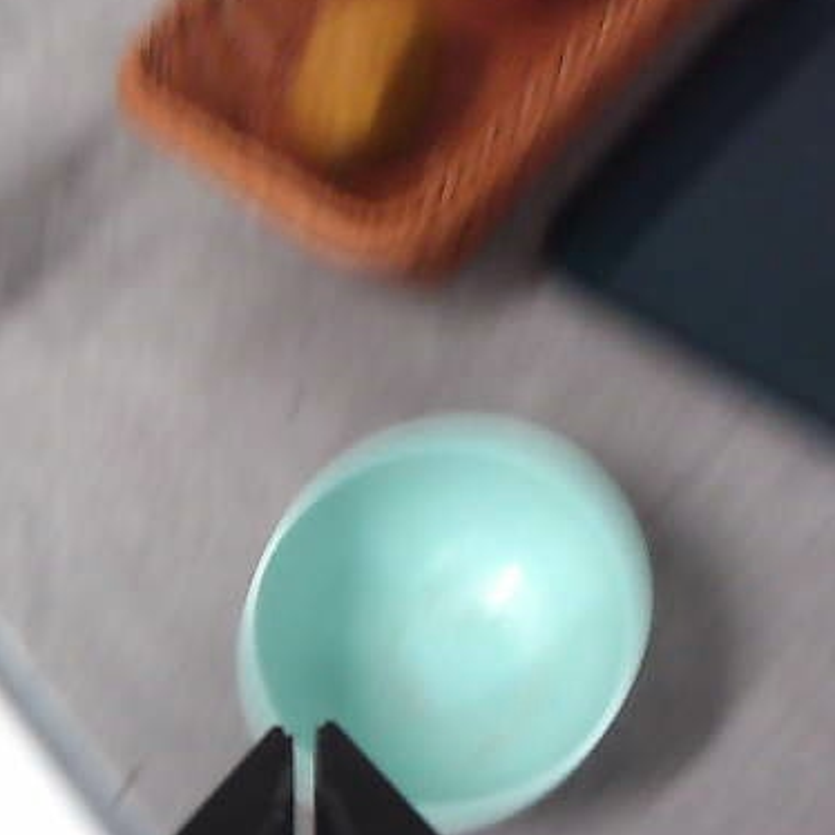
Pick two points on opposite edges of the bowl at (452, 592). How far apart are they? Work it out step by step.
Actual size ≈ 12.0 cm
Edges: (256, 574), (639, 664)
Apparent size = √((639 − 256)² + (664 − 574)²) = 393 px
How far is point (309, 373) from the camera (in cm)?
41.7
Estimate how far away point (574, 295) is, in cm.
38.8
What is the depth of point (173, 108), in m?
0.416
